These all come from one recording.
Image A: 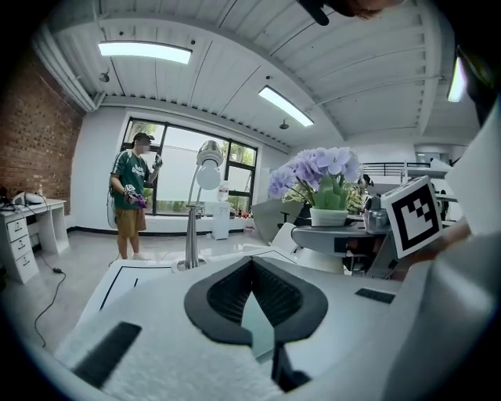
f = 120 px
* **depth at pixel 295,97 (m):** 1.5
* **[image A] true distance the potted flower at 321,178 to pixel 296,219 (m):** 2.8
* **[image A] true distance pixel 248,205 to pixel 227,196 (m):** 1.2
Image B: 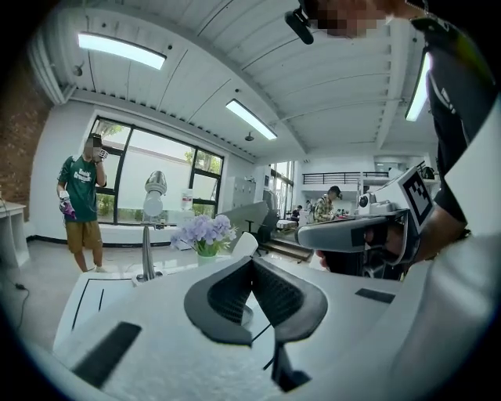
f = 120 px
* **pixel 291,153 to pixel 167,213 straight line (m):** 3.7
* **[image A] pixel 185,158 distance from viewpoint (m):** 2.5
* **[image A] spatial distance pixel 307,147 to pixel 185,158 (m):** 3.3
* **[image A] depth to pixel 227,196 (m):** 2.5
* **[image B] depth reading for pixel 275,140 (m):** 2.8
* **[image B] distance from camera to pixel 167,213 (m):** 2.4
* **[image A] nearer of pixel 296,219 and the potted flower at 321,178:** potted flower at 321,178
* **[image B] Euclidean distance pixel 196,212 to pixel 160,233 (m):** 1.2
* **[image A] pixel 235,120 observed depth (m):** 2.5
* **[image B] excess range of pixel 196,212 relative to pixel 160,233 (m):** 1.0
